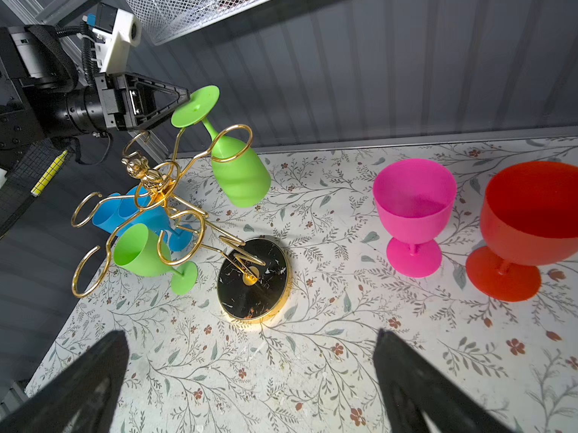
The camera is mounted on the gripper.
After a 360 mm push forward along its pointing axis, is the end effector still shy of the disc @ (253, 303)? no
Tell me how much farther the gripper must advance to line up with the pink plastic goblet @ (414, 186). Tell me briefly. 246 mm or so.
Determine how far the end effector tips are from the red plastic goblet @ (548, 207). Answer in a sentence. The fingertips are 363 mm from the red plastic goblet @ (548, 207).
Lateral shift needed to align the end effector with the disc @ (253, 303)? Tell me briefly. Something like 8 mm right.
How should I move, left or right, to get my gripper in line with the pink plastic goblet @ (414, 186)? Tell me briefly. Right, I think.
